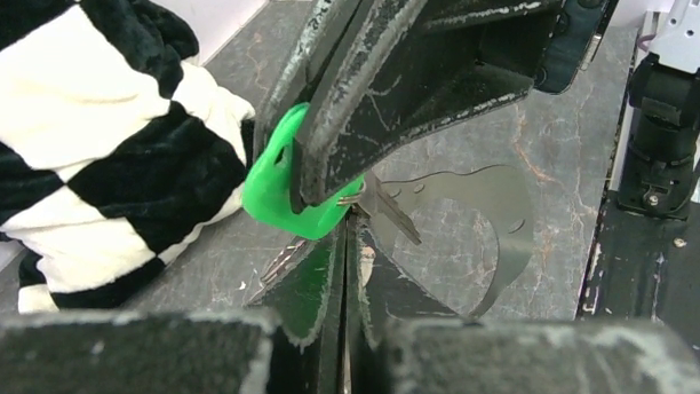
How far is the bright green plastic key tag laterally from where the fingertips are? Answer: 0.7 centimetres to the left
